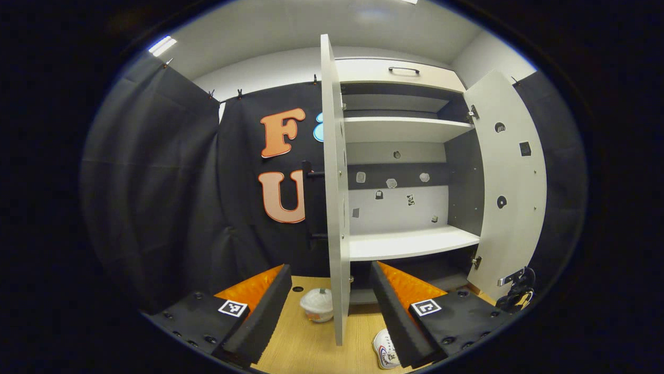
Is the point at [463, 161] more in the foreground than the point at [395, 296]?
no
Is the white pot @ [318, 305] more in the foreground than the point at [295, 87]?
yes
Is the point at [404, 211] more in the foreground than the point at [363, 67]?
no
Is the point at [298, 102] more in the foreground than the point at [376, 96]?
no
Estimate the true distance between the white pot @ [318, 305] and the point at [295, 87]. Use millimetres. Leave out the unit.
1373
